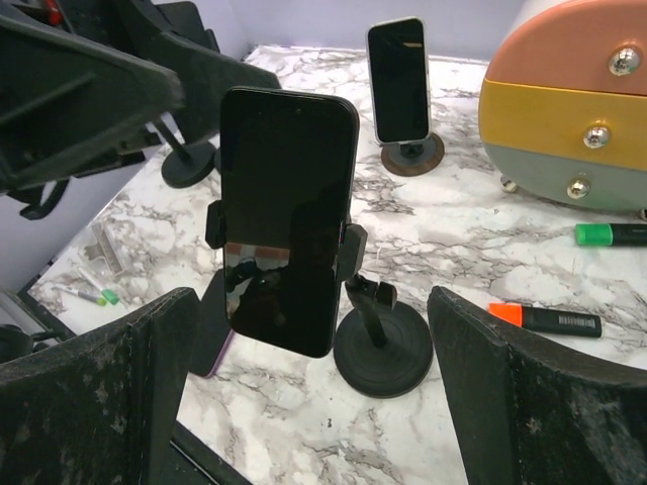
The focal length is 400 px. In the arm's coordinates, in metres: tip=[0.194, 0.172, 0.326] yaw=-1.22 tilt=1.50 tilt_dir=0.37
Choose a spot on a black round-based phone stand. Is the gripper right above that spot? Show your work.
Black round-based phone stand: at (387, 371)
Going straight down, the gripper lands at: (407, 442)
Error right in the image ≈ -0.012 m
Error up in the image ≈ 0.069 m
Image right, in the arm's axes = (cos(yaw), sin(yaw)) = (cos(-1.22), sin(-1.22)) = (0.344, -0.939)
Image up, in the arm's axes = (-sin(yaw), cos(yaw)) = (0.939, 0.344)
Move = error right × image right + error up × image up = -0.012 × (0.344, -0.939) + 0.069 × (0.939, 0.344) = (0.061, 0.035) m
New position = tip + move = (0.194, 0.172) + (0.061, 0.035) = (0.255, 0.207) m
Distance to move = √(0.061² + 0.035²) = 0.070 m
Lined up (within 0.02 m)? 0.070 ≥ 0.02, so no
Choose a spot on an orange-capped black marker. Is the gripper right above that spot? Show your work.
Orange-capped black marker: at (533, 318)
Going straight down, the gripper lands at: (407, 442)
Error right in the image ≈ 0.145 m
Error up in the image ≈ 0.106 m
Image right, in the arm's axes = (cos(yaw), sin(yaw)) = (cos(-1.22), sin(-1.22)) = (0.344, -0.939)
Image up, in the arm's axes = (-sin(yaw), cos(yaw)) = (0.939, 0.344)
Move = error right × image right + error up × image up = 0.145 × (0.344, -0.939) + 0.106 × (0.939, 0.344) = (0.149, -0.100) m
New position = tip + move = (0.194, 0.172) + (0.149, -0.100) = (0.343, 0.072) m
Distance to move = √(0.149² + (-0.100)²) = 0.179 m
Lined up (within 0.02 m)? 0.179 ≥ 0.02, so no
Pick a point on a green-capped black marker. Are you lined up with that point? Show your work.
Green-capped black marker: at (589, 234)
Going straight down, the gripper lands at: (407, 442)
Error right in the image ≈ 0.231 m
Error up in the image ≈ 0.194 m
Image right, in the arm's axes = (cos(yaw), sin(yaw)) = (cos(-1.22), sin(-1.22)) = (0.344, -0.939)
Image up, in the arm's axes = (-sin(yaw), cos(yaw)) = (0.939, 0.344)
Move = error right × image right + error up × image up = 0.231 × (0.344, -0.939) + 0.194 × (0.939, 0.344) = (0.262, -0.150) m
New position = tip + move = (0.194, 0.172) + (0.262, -0.150) = (0.456, 0.022) m
Distance to move = √(0.262² + (-0.150)²) = 0.302 m
Lined up (within 0.02 m)? 0.302 ≥ 0.02, so no
